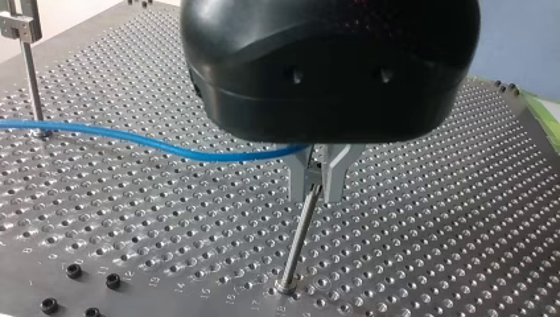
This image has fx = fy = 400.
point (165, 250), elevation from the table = 0 mm
